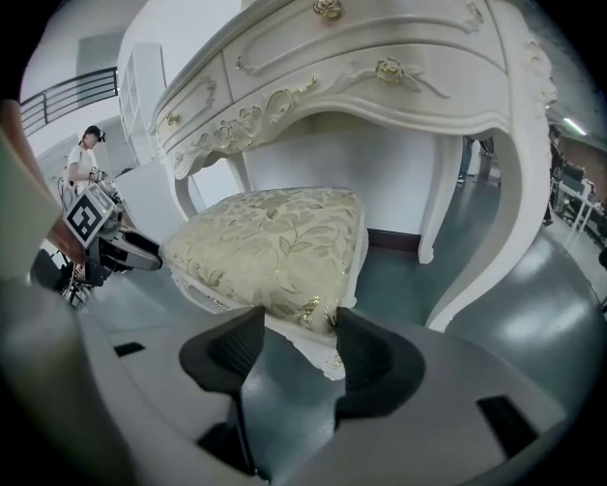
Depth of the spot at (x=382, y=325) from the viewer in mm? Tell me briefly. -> The spot at (x=382, y=325) lies at roughly 62 millimeters from the camera.
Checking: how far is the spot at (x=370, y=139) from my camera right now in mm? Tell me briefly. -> Along the camera's viewing axis, the spot at (x=370, y=139) is 436 millimeters out.
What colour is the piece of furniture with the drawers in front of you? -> It is a creamy white.
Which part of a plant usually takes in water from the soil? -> The roots usually take in water from the soil.
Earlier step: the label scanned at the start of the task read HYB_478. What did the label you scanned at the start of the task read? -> It read HYB_478.
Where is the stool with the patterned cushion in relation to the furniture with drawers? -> The stool is partly under the furniture with drawers.
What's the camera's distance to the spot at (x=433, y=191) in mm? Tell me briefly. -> The spot at (x=433, y=191) appears at a camera distance of 404 millimeters.
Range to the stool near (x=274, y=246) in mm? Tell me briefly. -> The stool near (x=274, y=246) lies at roughly 121 millimeters from the camera.
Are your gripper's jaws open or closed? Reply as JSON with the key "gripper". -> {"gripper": "open"}
